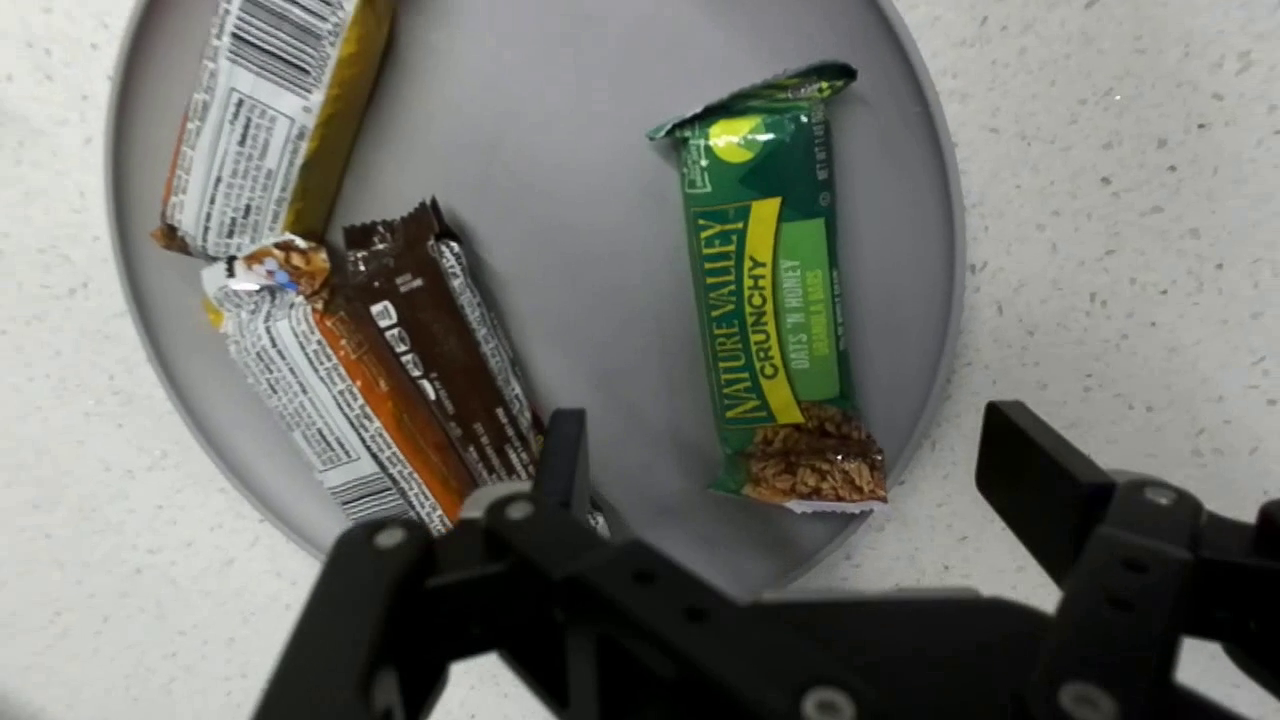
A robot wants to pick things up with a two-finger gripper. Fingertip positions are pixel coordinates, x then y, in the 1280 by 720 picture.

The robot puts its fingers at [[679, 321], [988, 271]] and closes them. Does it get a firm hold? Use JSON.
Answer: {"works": true}

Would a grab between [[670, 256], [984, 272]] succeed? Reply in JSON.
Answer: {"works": true}

